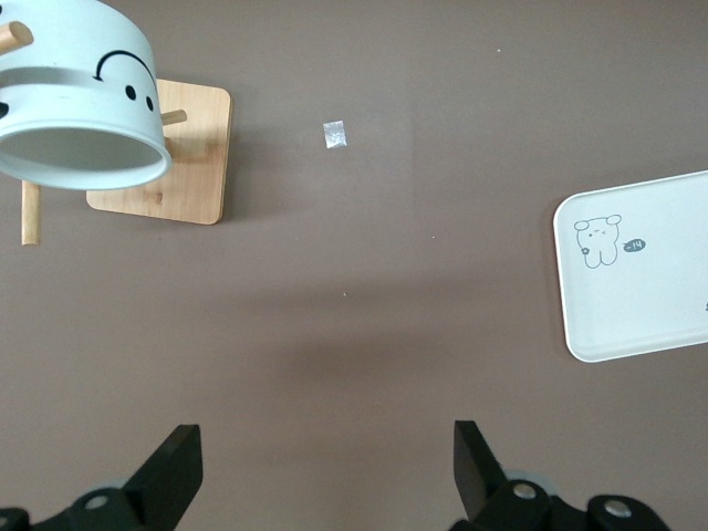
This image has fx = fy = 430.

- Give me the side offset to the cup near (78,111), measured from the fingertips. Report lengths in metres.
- left 0.138 meters
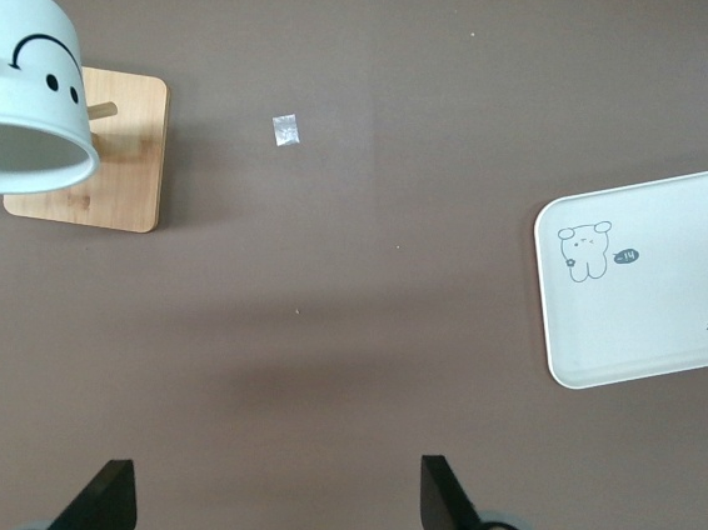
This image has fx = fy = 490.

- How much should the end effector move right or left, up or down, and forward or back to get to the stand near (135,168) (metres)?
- left 0.173 meters / up 0.154 meters / forward 0.352 meters
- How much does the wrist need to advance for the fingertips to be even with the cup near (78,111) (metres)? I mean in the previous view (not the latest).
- 0.073 meters
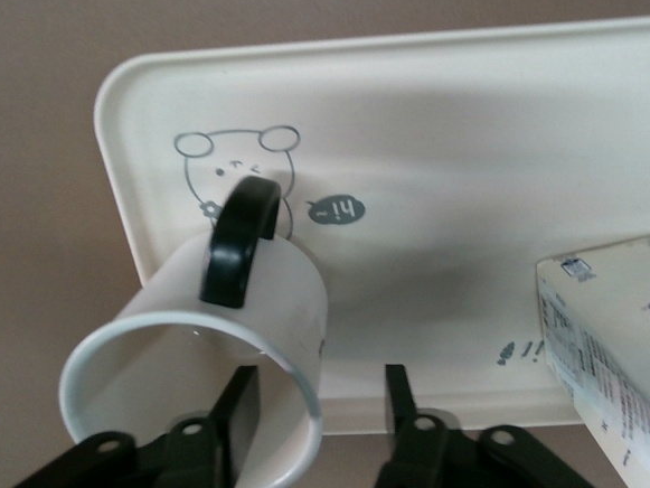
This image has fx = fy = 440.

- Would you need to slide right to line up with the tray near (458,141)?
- yes
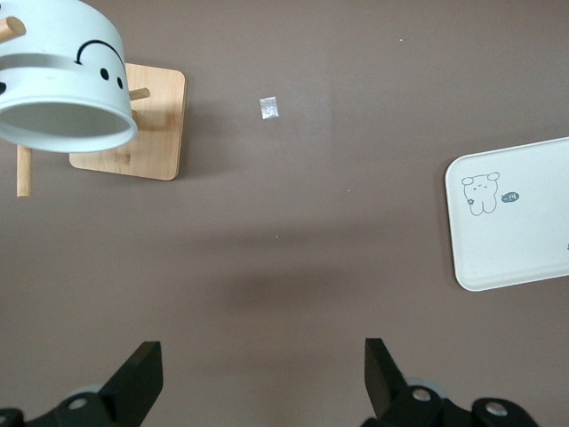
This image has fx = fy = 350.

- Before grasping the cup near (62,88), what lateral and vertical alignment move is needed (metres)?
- left 0.138 meters / up 0.141 meters
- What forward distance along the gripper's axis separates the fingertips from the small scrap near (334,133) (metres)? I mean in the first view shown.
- 0.369 meters
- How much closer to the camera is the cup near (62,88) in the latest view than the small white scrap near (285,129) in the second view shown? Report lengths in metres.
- 0.287 meters
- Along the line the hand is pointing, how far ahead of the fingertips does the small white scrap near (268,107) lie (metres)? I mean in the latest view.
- 0.368 meters
